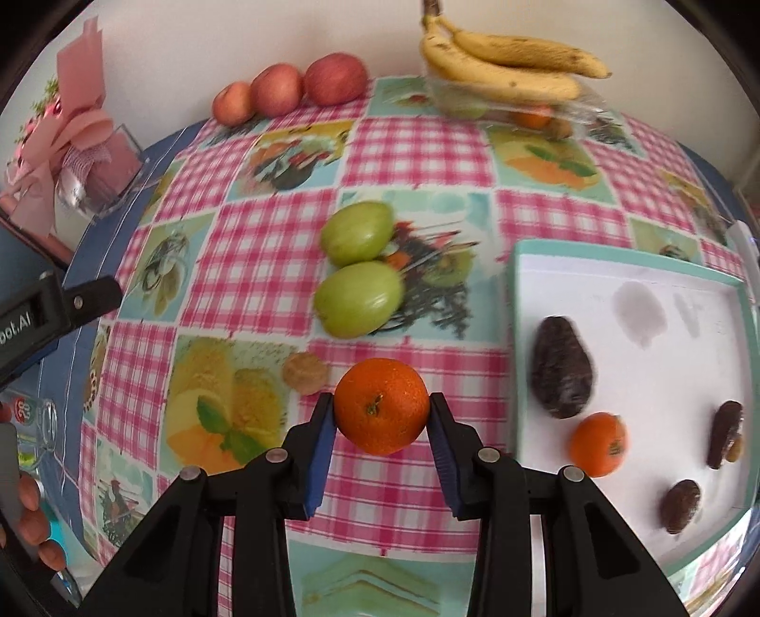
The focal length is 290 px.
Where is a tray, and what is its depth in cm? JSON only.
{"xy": [618, 266], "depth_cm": 14.9}
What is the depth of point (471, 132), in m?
0.224
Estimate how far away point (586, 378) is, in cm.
11.4
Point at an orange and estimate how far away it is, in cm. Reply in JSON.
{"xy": [381, 412], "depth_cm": 9.7}
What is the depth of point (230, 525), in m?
0.137
